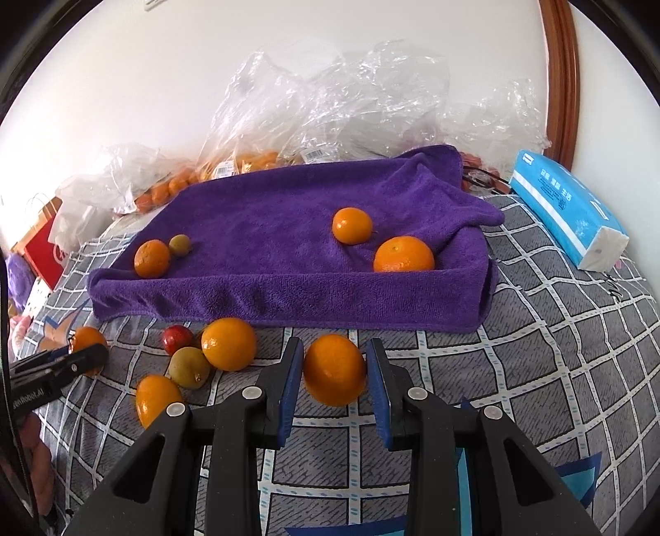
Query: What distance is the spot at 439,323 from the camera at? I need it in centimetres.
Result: 14.4 cm
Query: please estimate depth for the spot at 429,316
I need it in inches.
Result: 5.7 in
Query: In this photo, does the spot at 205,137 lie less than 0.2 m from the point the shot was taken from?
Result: no
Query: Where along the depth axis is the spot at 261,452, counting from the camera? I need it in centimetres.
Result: 10.5 cm
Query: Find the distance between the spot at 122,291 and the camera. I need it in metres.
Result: 0.161 m
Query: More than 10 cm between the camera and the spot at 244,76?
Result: yes
